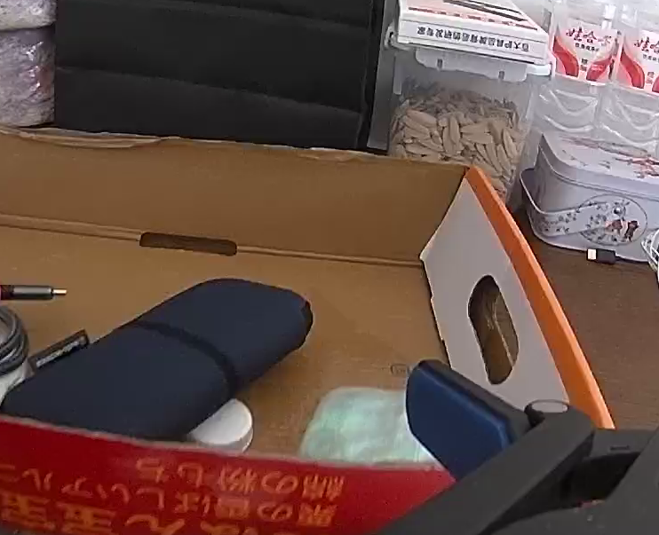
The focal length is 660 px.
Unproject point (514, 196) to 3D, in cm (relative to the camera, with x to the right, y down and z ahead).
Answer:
(14.8, -5.3, 50.9)

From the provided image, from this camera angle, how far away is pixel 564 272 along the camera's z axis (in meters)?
0.435

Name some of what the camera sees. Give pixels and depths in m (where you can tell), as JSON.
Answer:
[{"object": "seed jar", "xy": [460, 119], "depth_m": 0.454}, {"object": "pale green packet", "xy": [358, 425], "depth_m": 0.289}, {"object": "cable", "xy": [3, 340]}, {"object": "pouch", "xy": [167, 358], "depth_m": 0.248}]

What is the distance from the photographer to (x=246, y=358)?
0.264 m

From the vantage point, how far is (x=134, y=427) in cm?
21.5

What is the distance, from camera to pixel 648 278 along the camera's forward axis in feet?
1.443

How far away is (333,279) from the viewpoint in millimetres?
387

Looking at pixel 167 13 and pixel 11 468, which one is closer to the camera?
pixel 11 468

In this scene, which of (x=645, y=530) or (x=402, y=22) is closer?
(x=645, y=530)

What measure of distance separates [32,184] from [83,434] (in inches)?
9.92

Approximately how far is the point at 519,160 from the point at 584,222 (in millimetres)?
84

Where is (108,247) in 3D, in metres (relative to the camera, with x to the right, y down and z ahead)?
(-0.132, -0.011, 0.381)

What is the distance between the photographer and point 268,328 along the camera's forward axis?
28.2 cm

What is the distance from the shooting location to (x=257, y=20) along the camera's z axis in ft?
1.473

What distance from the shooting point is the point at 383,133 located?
514 mm

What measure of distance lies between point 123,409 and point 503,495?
17.5 cm

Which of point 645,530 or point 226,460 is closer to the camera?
point 645,530

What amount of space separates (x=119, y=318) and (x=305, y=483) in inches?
7.18
